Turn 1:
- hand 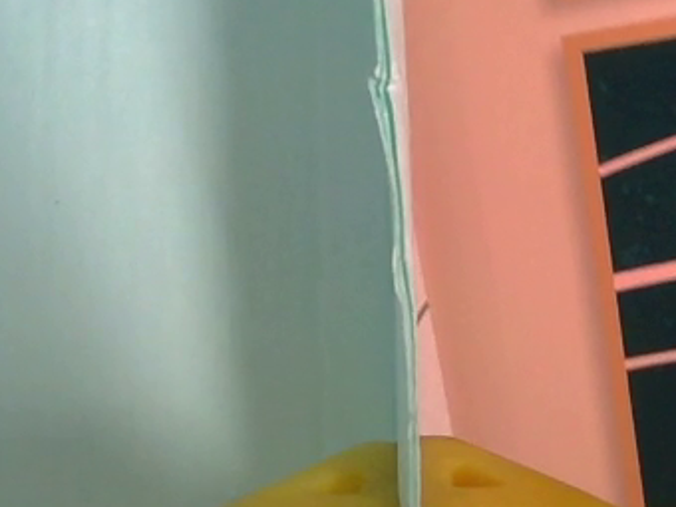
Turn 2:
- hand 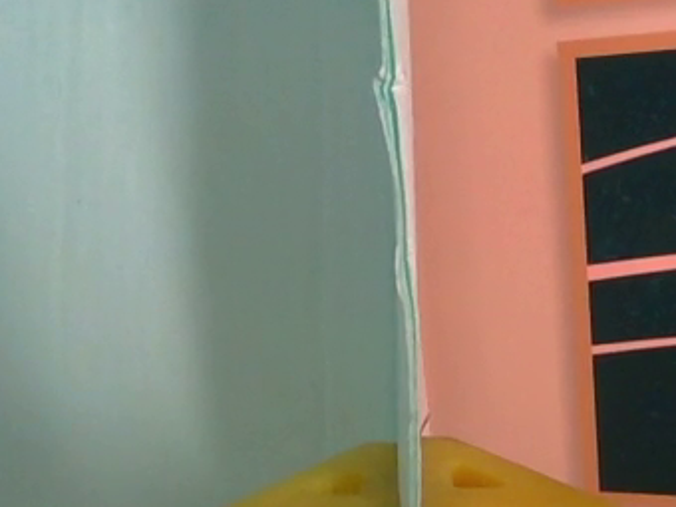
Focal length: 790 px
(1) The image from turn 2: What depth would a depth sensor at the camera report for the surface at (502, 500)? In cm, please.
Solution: 7.5 cm
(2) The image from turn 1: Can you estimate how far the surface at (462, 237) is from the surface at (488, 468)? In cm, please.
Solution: 42.3 cm
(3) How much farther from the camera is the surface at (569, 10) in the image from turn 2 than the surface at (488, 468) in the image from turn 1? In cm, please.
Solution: 39.4 cm
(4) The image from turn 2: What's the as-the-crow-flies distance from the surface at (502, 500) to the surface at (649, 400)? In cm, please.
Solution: 50.5 cm
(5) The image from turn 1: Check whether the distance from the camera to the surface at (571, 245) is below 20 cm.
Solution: no
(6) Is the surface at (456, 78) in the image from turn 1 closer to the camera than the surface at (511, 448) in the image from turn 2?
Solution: yes
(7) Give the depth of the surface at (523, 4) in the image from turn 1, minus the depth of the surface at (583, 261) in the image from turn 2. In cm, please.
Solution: -7.1 cm
